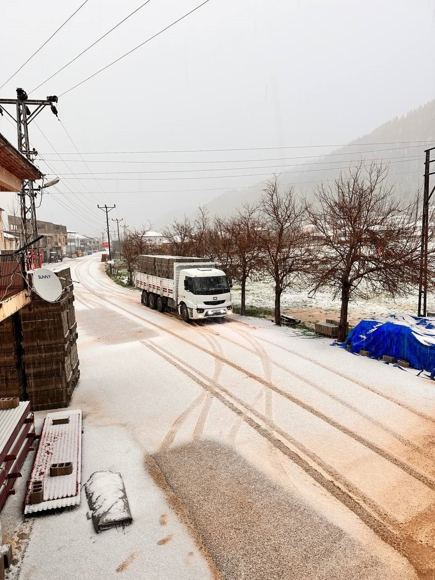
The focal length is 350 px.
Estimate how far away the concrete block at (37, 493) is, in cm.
574.6
